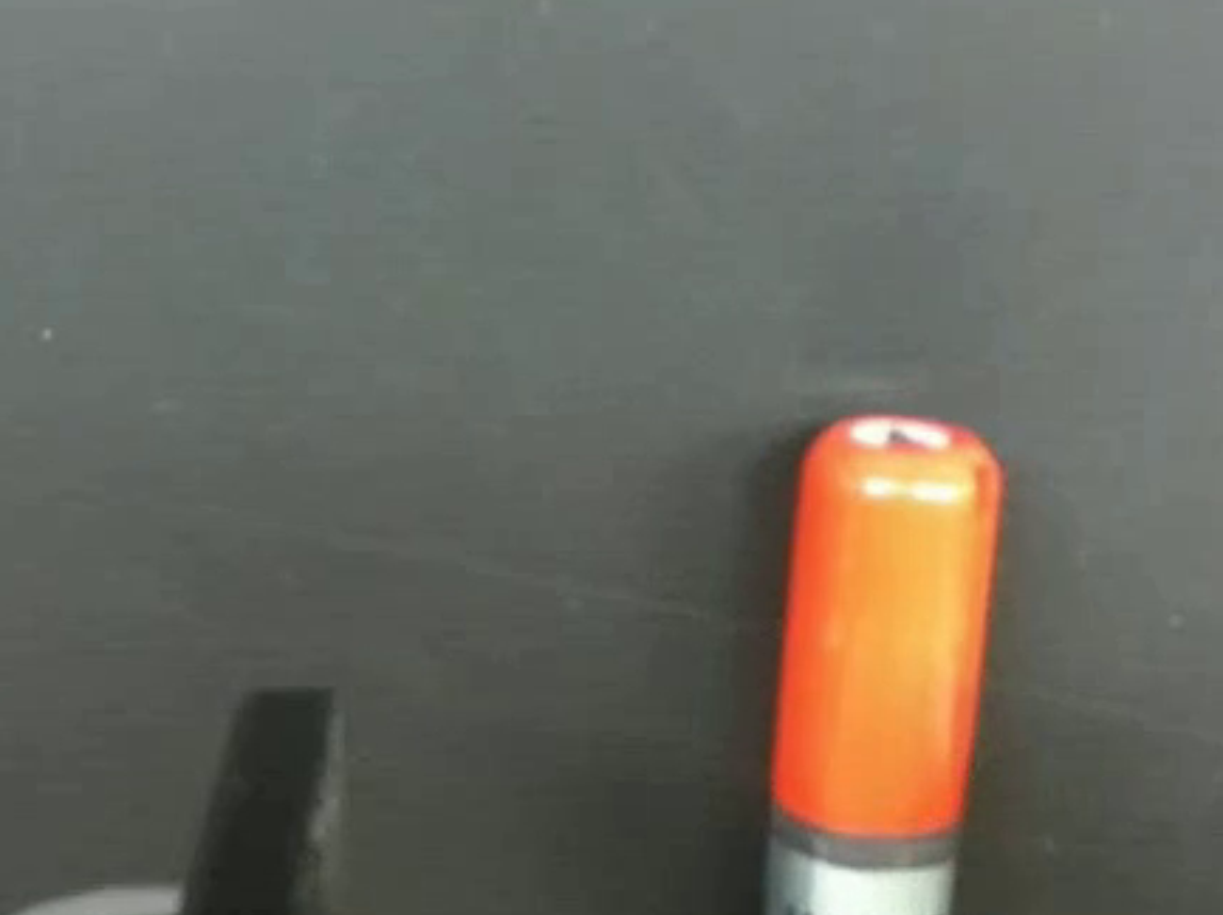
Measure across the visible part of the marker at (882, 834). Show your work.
Real span ≈ 1.7 cm
Edge pixels: (775, 823), (955, 843)
Span in the image = √((955 - 775)² + (843 - 823)²) = 181 px
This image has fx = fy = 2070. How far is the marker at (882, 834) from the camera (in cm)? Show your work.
Depth = focal length × real span / span in the image = 2070 × 1.7 / 181 = 19.4 cm
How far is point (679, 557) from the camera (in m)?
0.201
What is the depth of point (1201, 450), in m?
0.198
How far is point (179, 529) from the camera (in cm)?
20.0
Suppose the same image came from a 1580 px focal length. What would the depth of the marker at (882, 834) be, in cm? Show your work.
Depth = focal length × real span / span in the image = 1580 × 1.7 / 181 = 14.8 cm
